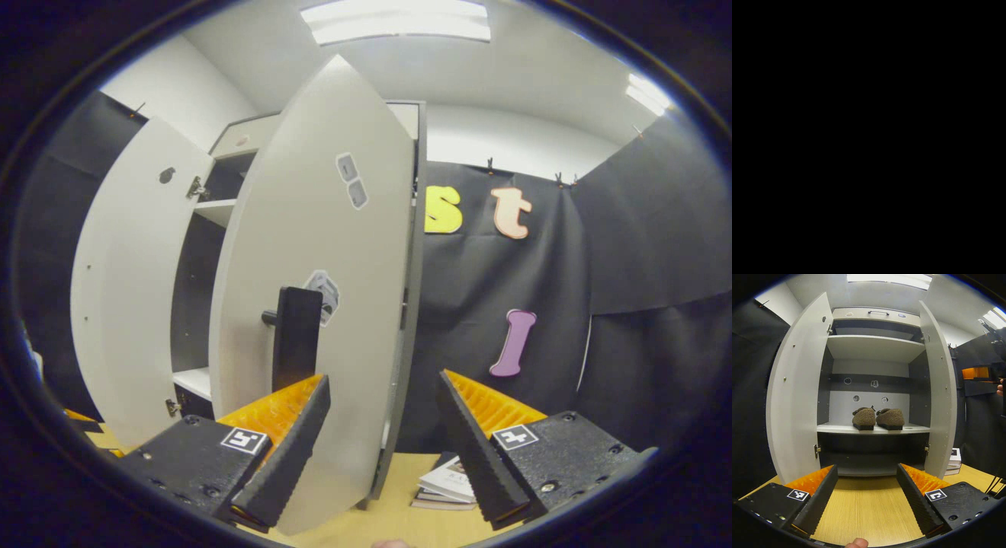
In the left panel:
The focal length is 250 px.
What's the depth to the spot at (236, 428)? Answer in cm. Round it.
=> 7 centimeters.
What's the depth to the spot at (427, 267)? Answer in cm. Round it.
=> 106 centimeters.
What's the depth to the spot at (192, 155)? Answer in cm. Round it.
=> 46 centimeters.
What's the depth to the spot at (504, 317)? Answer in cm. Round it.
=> 96 centimeters.
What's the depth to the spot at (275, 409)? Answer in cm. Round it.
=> 10 centimeters.
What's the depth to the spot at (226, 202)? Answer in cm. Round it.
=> 51 centimeters.
